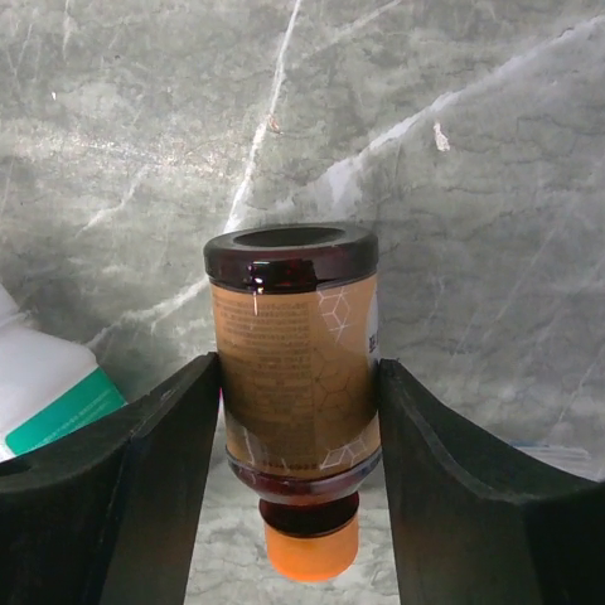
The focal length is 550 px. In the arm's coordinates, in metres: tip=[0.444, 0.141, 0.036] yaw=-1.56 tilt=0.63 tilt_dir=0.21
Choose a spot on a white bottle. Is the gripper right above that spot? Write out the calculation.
White bottle: pixel (30, 390)
Going straight down, the gripper lands at: (296, 368)
Error right in the picture ≈ -0.071 m
Error up in the picture ≈ -0.005 m
Picture right, in the arm's axes = (cos(yaw), sin(yaw)) = (cos(-1.56), sin(-1.56)) = (0.011, -1.000)
Picture up, in the arm's axes = (-sin(yaw), cos(yaw)) = (1.000, 0.011)
Move = error right · picture right + error up · picture up = -0.071 · (0.011, -1.000) + (-0.005) · (1.000, 0.011) = (-0.006, 0.071) m
New position = tip + move = (0.444, 0.141) + (-0.006, 0.071) = (0.438, 0.212) m
Length of the move = √((-0.006)² + 0.071²) = 0.071 m
Lined up (within 0.02 m)? 0.071 ≥ 0.02, so no
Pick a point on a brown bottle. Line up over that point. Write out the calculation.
Brown bottle: pixel (294, 282)
Going straight down, the gripper lands at: (296, 368)
Error right in the picture ≈ 0.002 m
Error up in the picture ≈ 0.028 m
Picture right, in the arm's axes = (cos(yaw), sin(yaw)) = (cos(-1.56), sin(-1.56)) = (0.011, -1.000)
Picture up, in the arm's axes = (-sin(yaw), cos(yaw)) = (1.000, 0.011)
Move = error right · picture right + error up · picture up = 0.002 · (0.011, -1.000) + 0.028 · (1.000, 0.011) = (0.028, -0.002) m
New position = tip + move = (0.444, 0.141) + (0.028, -0.002) = (0.472, 0.139) m
Length of the move = √(0.028² + (-0.002)²) = 0.028 m
Lined up to begin with (within 0.02 m)? 0.028 ≥ 0.02, so no
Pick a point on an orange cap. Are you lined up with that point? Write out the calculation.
Orange cap: pixel (309, 560)
Going straight down, the gripper lands at: (296, 368)
Error right in the picture ≈ 0.004 m
Error up in the picture ≈ -0.053 m
Picture right, in the arm's axes = (cos(yaw), sin(yaw)) = (cos(-1.56), sin(-1.56)) = (0.011, -1.000)
Picture up, in the arm's axes = (-sin(yaw), cos(yaw)) = (1.000, 0.011)
Move = error right · picture right + error up · picture up = 0.004 · (0.011, -1.000) + (-0.053) · (1.000, 0.011) = (-0.053, -0.005) m
New position = tip + move = (0.444, 0.141) + (-0.053, -0.005) = (0.391, 0.136) m
Length of the move = √((-0.053)² + (-0.005)²) = 0.053 m
Lined up (within 0.02 m)? 0.053 ≥ 0.02, so no
